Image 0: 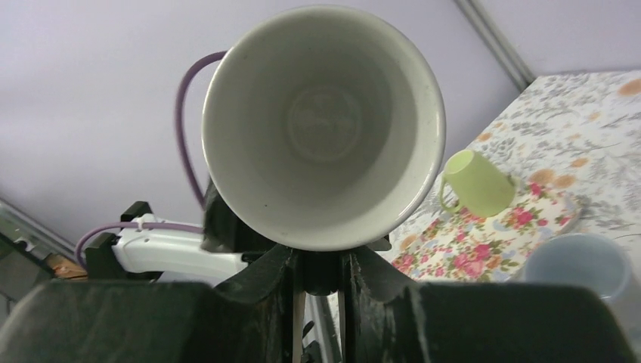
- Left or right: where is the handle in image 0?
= right
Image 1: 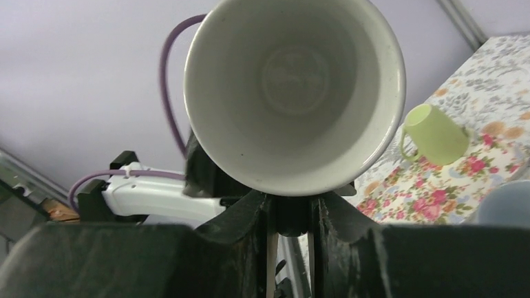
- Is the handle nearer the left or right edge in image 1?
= right
